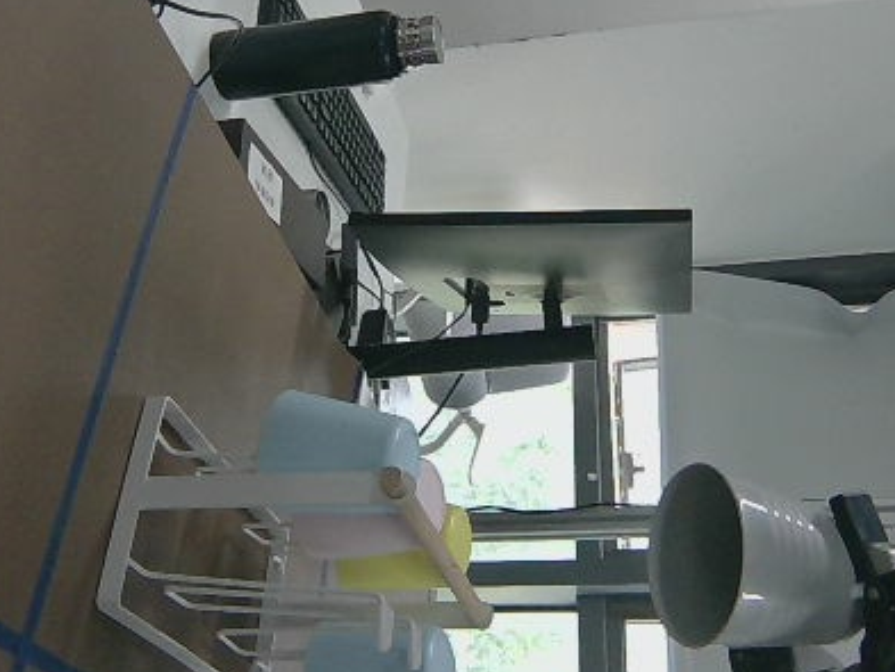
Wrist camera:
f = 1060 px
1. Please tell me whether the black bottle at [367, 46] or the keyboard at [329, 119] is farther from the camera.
the keyboard
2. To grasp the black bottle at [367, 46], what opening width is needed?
6.3 centimetres
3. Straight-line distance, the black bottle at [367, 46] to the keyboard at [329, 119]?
32.9 centimetres
